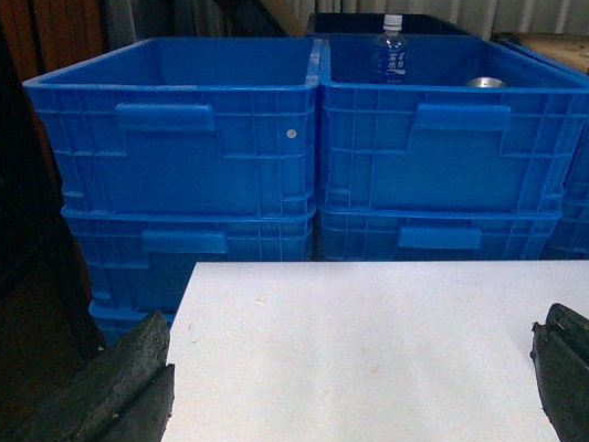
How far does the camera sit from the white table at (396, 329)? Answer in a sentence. In camera coordinates, the white table at (396, 329) has a depth of 446 mm.
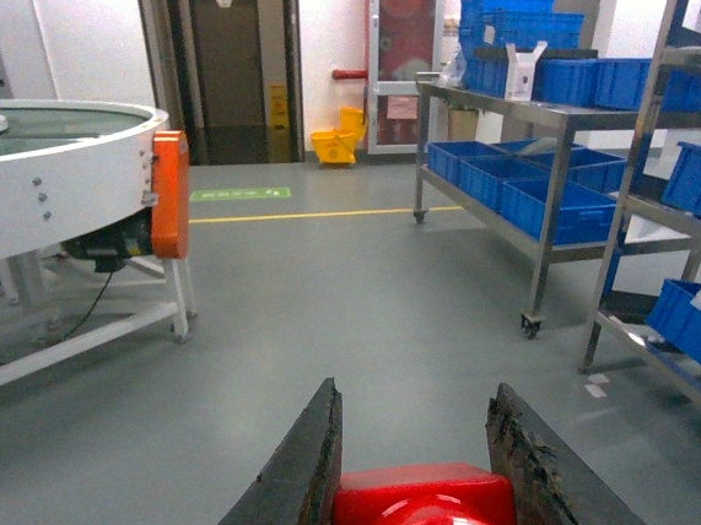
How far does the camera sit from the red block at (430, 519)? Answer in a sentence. In camera coordinates, the red block at (430, 519) has a depth of 71 mm.
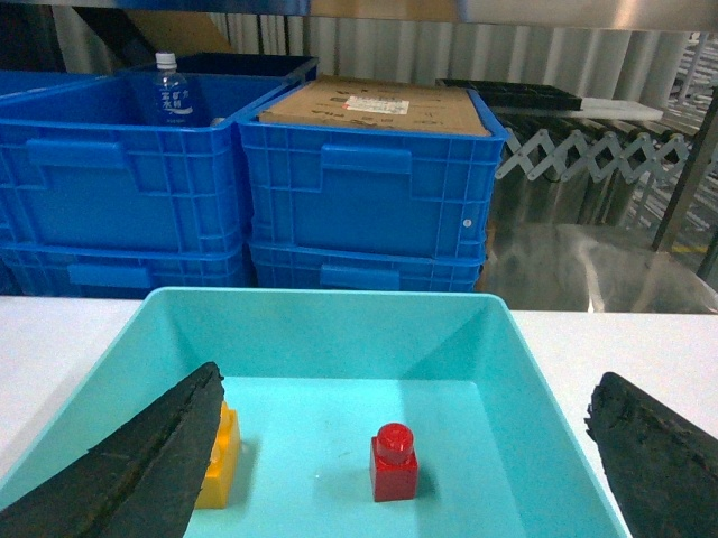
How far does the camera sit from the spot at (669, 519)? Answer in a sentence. In camera coordinates, the spot at (669, 519) has a depth of 77 mm.
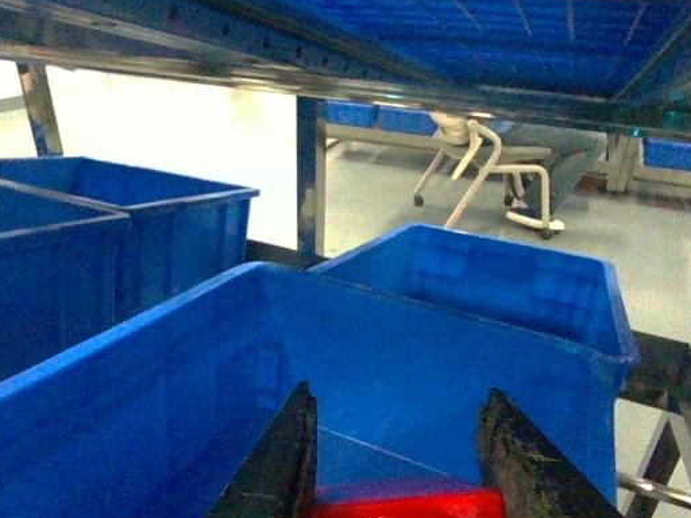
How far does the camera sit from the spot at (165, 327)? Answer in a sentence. In camera coordinates, the spot at (165, 327) has a depth of 404 mm.
